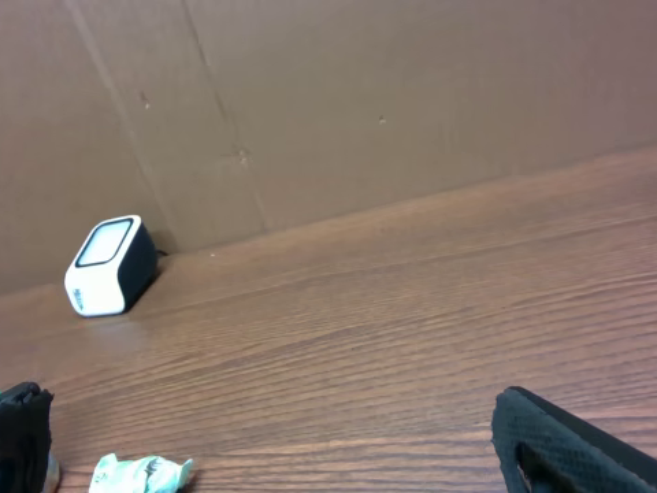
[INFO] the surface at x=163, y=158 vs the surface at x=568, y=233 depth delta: 0.154 m
